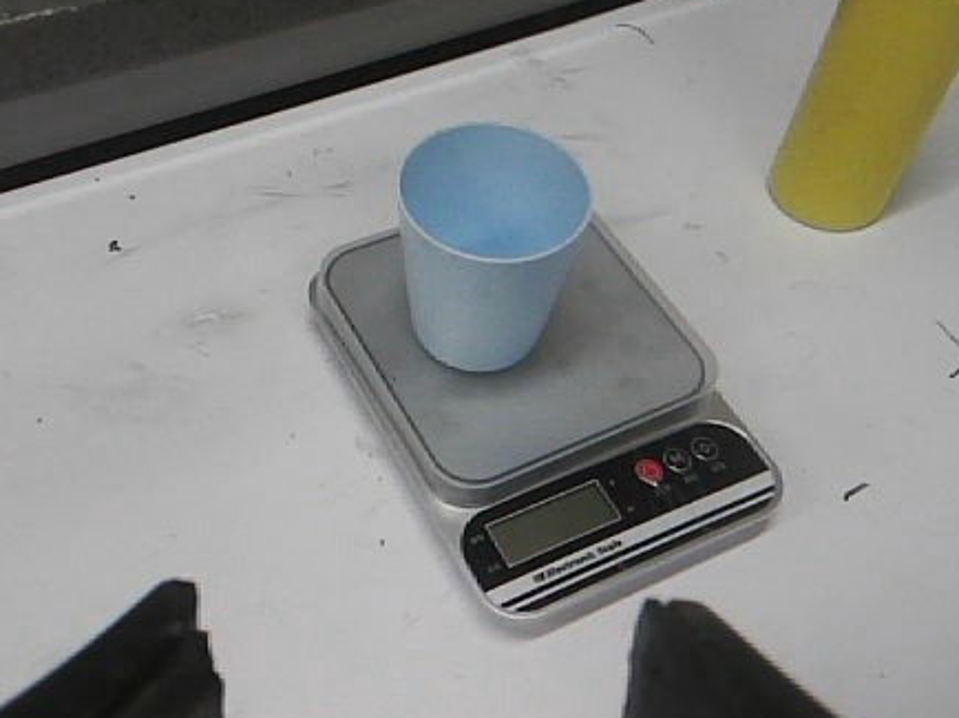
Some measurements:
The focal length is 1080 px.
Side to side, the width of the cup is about 6.6 cm.
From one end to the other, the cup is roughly 9.9 cm.
